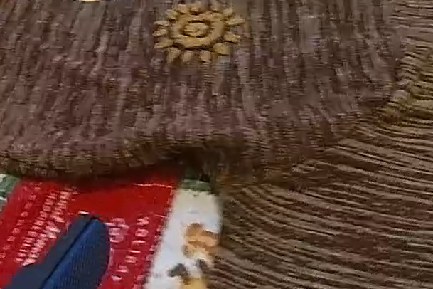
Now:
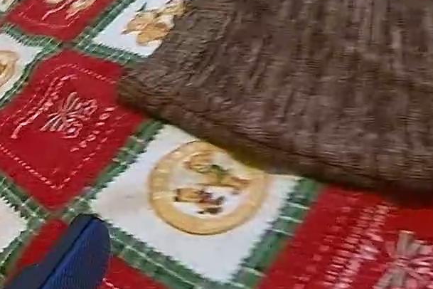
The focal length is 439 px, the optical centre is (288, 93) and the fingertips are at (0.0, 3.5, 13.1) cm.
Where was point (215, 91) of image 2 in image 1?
out of view
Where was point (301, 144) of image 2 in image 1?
[2, 147]
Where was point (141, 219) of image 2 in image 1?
out of view
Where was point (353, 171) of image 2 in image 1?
[34, 165]
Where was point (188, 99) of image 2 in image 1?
out of view
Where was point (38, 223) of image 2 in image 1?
out of view
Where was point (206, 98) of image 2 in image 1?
out of view
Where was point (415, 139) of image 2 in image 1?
[92, 131]
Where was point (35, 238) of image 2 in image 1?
out of view
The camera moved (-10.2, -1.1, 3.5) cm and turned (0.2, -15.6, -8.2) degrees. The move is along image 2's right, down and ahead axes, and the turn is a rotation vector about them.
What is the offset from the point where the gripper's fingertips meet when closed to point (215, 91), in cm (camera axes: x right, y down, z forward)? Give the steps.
In image 1: out of view, so can't triangulate
Estimated depth ≈ 22.8 cm
Right of the camera = (x - centre x) × depth / focal length = (215 - 288) × 22.8 / 439 = -3.8 cm
Down from the camera = (y - centre y) × depth / focal length = (91 - 93) × 22.8 / 439 = -0.1 cm
Offset = (right, down, depth) - fingertips = (-3.8, -0.1, 22.8) - (0.0, 3.5, 13.1) = (-3.8, -3.6, 9.7) cm
Would closing now pinch that exact spot? no
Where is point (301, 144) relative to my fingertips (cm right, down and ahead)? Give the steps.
In image 1: (2, 147)
Lens distortion: too large to triangulate
Estimated depth ≈ 19.7 cm
Right of the camera = (x - centre x) × depth / focal length = (301 - 288) × 19.7 / 439 = 0.6 cm
Down from the camera = (y - centre y) × depth / focal length = (144 - 93) × 19.7 / 439 = 2.3 cm
Offset = (right, down, depth) - fingertips = (0.6, 2.3, 19.7) - (0.0, 3.5, 13.1) = (0.6, -1.2, 6.6) cm
Would closing now pinch that exact spot? no
